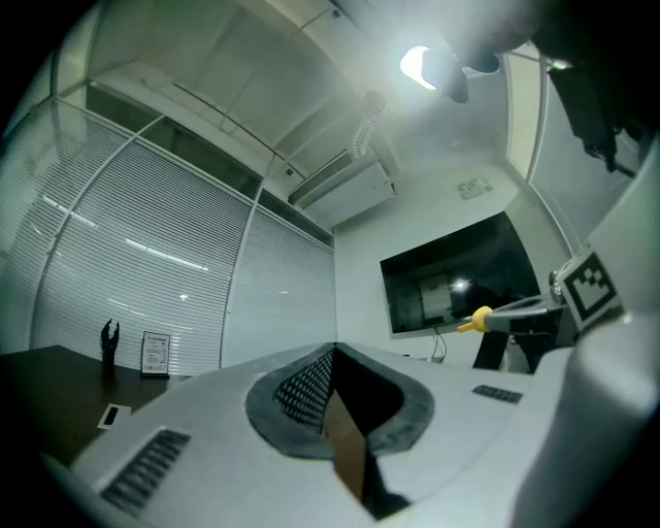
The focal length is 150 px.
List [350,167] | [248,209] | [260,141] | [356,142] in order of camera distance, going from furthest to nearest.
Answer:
1. [260,141]
2. [350,167]
3. [248,209]
4. [356,142]

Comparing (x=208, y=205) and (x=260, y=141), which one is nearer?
(x=208, y=205)

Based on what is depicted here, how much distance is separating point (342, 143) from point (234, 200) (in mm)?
1583

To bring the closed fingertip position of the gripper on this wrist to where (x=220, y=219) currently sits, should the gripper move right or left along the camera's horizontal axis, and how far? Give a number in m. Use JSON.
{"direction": "left", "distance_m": 0.932}

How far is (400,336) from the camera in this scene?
4.488ft

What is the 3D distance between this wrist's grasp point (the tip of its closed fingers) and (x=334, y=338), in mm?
1872

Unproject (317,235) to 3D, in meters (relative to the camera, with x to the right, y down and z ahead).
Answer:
(-0.221, -0.410, 2.148)

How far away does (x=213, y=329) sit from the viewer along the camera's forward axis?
859 mm

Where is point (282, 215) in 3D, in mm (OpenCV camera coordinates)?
(-591, -580, 1715)

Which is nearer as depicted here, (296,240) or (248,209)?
(248,209)

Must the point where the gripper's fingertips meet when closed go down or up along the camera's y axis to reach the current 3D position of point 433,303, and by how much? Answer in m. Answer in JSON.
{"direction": "down", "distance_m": 0.267}

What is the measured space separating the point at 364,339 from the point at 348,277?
2.620ft

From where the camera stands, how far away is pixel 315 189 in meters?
1.715

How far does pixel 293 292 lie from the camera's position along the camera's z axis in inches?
59.53

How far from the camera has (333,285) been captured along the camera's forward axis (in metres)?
2.090

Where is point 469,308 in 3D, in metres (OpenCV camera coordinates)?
(1.031, 0.333, 0.929)

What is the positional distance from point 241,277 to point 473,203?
247.6 cm

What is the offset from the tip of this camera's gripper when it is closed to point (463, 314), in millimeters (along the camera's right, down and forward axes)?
(985, 322, 843)

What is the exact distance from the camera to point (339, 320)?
6.157 feet

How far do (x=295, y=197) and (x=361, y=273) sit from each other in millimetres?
1285

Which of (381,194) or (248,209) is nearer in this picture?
(248,209)

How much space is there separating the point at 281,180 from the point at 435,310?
2215 mm

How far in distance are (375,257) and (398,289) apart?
61.0cm

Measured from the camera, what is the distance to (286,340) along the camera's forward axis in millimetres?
1278

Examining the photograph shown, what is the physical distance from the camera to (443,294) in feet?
3.592

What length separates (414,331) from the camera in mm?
1306

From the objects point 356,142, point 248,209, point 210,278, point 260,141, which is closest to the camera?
point 210,278
